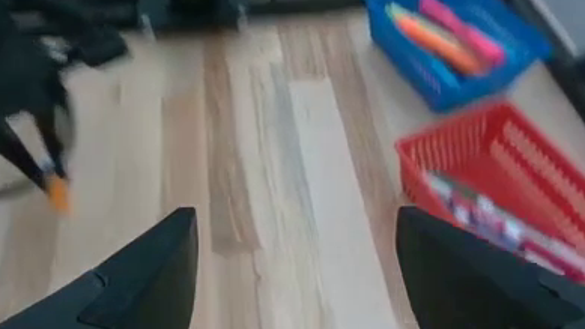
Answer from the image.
Is the smooth orange-capped marker @ <59, 196> located at the right of the gripper, in this picture?
No
Left or right of the claw is the blue basket @ <447, 89>?
Right
What is the depth gap between the gripper fingertips and the blue basket @ <447, 89>, along the approach direction only? Answer in m.
About 0.335 m
Is the red basket @ <483, 146> right of the gripper or left of it?
Right
